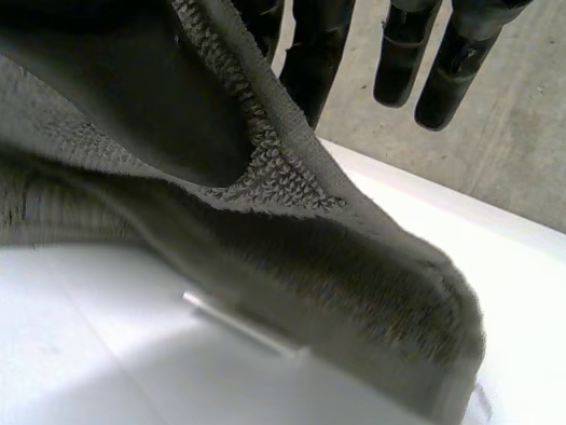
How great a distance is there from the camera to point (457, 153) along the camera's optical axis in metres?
0.59

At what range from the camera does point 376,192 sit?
1.628 feet

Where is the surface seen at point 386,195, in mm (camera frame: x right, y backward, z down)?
(119, -495, -19)

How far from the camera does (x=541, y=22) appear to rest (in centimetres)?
51.5

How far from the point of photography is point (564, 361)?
249 millimetres

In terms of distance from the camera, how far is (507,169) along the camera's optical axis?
0.55m

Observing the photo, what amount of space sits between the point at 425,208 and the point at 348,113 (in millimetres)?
279

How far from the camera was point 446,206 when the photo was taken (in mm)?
504

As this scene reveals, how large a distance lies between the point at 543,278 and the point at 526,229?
0.15 m

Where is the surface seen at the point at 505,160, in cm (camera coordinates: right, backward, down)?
(28.3, -55.2, -6.7)

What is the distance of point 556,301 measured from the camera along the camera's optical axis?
0.32 metres

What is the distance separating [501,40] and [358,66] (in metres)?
0.21

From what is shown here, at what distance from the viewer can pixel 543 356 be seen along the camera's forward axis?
0.817 feet

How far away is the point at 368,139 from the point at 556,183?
265mm

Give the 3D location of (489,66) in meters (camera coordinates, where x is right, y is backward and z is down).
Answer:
(0.266, -0.556, -0.188)

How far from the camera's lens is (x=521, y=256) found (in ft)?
1.30
